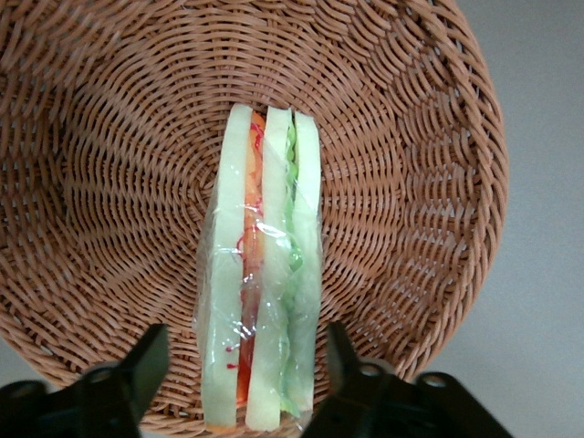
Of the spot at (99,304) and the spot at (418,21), the spot at (99,304) is lower.
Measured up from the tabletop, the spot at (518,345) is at 0 cm.
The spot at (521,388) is 0 cm above the tabletop.
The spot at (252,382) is 12 cm above the tabletop.
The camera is 24 cm above the tabletop.
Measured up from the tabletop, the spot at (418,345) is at 6 cm.
